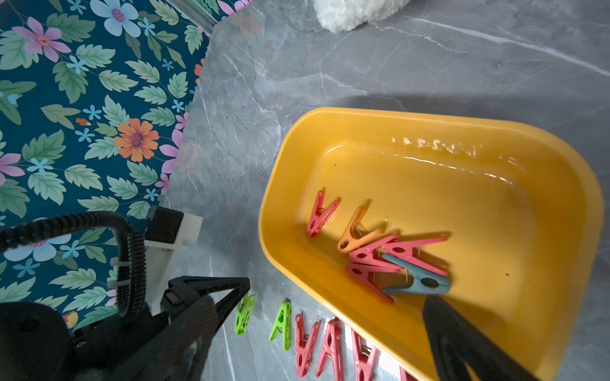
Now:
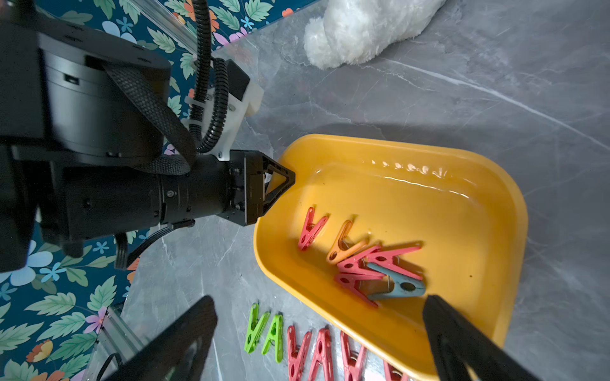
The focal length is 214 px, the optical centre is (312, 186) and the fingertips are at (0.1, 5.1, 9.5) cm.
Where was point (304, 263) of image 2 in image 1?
[313, 250]
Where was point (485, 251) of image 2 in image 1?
[531, 247]
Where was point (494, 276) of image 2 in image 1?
[540, 276]
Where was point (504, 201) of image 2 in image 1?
[564, 185]
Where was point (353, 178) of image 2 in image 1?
[369, 159]
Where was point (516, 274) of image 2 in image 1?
[583, 276]
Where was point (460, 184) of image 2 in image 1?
[499, 166]
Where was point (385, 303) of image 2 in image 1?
[402, 299]
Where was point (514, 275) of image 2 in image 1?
[578, 277]
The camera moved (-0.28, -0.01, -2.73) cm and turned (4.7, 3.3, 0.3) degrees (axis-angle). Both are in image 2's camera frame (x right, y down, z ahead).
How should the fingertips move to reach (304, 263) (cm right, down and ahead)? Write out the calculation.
Same point in image 1: (313, 250)
Lens distortion: small
Without the rotation = (313, 250) rotated by (-4.7, -3.3, -0.3) degrees = (301, 270)
Shift in y = 270 - 263 = 7 px, too small to triangulate
Depth ~ 28.1 cm
Right of the camera ~ -0.9 cm
Down from the camera ~ 9.4 cm
From the fingertips = (right, down, depth) - fingertips = (-0.9, 9.4, 28.1) - (0.1, 5.1, 9.5) = (-1.0, 4.3, 18.6) cm
Would closing now pinch that exact spot? no
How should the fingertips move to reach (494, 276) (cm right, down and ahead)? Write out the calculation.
Same point in image 1: (540, 276)
Lens distortion: small
Without the rotation = (540, 276) rotated by (-4.7, -3.3, -0.3) degrees = (523, 290)
Shift in x = 523 - 494 = 29 px
Pixels from centre = 523 - 312 = 211 px
Depth = (focal length * move right - pixels from centre * move ahead) / shift = (214 * (-0.28) - 211 * (-2.73)) / 29 = (-59.92 - (-576.03)) / 29 = 516.11 / 29 = 17.8 cm
Right of the camera ~ 15.2 cm
Down from the camera ~ 7.0 cm
From the fingertips = (right, down, depth) - fingertips = (15.2, 7.0, 17.8) - (0.1, 5.1, 9.5) = (15.1, 1.9, 8.3) cm
Would closing now pinch that exact spot? no
